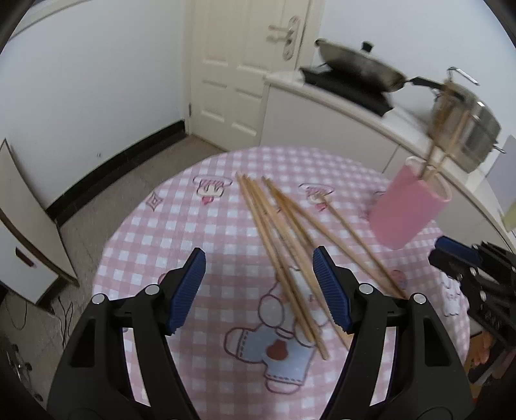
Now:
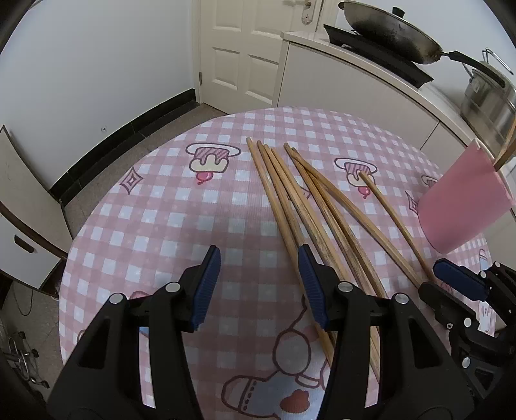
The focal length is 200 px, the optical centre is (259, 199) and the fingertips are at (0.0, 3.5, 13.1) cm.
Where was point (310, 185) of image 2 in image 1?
[280, 204]
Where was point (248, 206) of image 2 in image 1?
[238, 218]
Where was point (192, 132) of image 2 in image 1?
[196, 167]
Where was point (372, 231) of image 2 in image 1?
[327, 233]
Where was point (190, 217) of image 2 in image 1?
[200, 225]
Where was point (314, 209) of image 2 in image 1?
[282, 219]
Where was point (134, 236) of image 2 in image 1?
[160, 239]
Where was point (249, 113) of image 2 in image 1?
[237, 152]
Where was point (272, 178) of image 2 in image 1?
[252, 200]
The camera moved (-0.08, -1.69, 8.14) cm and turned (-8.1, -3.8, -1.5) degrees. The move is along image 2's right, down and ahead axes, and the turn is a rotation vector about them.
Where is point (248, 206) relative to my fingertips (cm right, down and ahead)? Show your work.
In image 1: (238, 218)
Lens distortion: small
Without the rotation = (238, 218) rotated by (8.1, 3.8, 1.5) degrees = (251, 189)
Parallax in y = 189 - 206 = -17 px
Pixels from centre = 189 - 199 = -10 px
Depth = (focal length * move down - pixels from centre * move ahead) / parallax = (200 * (-1.69) - (-10) * 8.14) / (-17) = (-338 - (-81.4)) / (-17) = -256.6 / (-17) = 15.1 cm
Right of the camera = (x - centre x) * depth / focal length = (248 - 259) * 15.1 / 200 = -0.8 cm
Down from the camera = (y - centre y) * depth / focal length = (206 - 199) * 15.1 / 200 = 0.5 cm
From the fingertips = (right, down, depth) - fingertips = (-0.8, 0.5, 15.1) - (0.0, 3.5, 13.1) = (-0.8, -3.0, 2.0) cm
Would closing now pinch that exact spot? no
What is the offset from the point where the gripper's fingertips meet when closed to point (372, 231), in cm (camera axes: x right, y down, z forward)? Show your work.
In image 1: (327, 233)
Lens distortion: too large to triangulate
Estimated depth ~ 14.9 cm
Right of the camera ~ 9.7 cm
Down from the camera ~ 2.8 cm
From the fingertips = (right, down, depth) - fingertips = (9.7, 2.8, 14.9) - (0.0, 3.5, 13.1) = (9.7, -0.7, 1.8) cm
Would closing now pinch that exact spot? no
